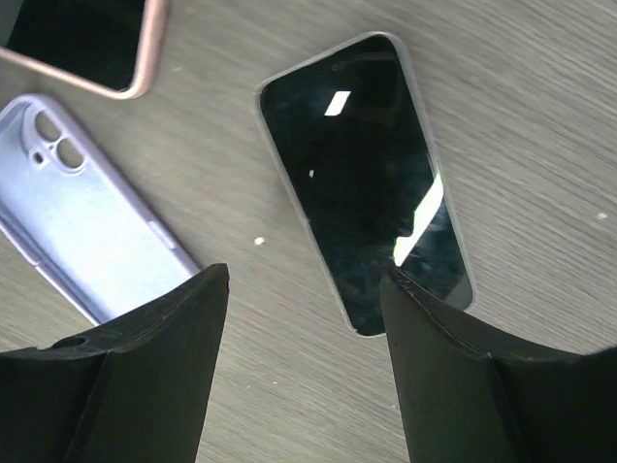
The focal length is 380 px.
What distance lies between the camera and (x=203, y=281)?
0.407 feet

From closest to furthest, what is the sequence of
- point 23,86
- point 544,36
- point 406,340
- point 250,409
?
point 406,340, point 544,36, point 23,86, point 250,409

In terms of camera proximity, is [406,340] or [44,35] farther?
[44,35]

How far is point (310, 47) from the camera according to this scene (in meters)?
0.175

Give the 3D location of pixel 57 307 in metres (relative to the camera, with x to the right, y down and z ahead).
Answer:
(-0.162, 0.049, 0.243)

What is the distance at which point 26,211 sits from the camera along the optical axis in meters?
0.221

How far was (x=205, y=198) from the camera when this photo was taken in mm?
206

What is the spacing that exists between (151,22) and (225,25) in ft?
0.106

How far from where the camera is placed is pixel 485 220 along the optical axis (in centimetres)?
19.1

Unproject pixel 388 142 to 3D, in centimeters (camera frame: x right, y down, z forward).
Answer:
(3.7, -4.1, 17.5)

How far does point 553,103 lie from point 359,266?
0.117m

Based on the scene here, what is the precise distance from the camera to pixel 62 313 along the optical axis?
0.245 m

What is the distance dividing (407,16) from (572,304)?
6.64 inches

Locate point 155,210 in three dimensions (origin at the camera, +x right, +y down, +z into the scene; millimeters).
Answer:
(-85, -12, 212)

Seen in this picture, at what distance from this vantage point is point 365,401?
238 mm

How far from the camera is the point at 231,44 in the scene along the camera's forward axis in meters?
0.178

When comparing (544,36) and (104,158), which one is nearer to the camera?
(544,36)

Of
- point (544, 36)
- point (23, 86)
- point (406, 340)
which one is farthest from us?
point (23, 86)

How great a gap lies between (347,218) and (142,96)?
0.121 m

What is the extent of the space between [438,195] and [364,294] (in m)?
0.064

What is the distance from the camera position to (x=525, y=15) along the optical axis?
0.160 meters

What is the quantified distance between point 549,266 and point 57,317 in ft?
0.971
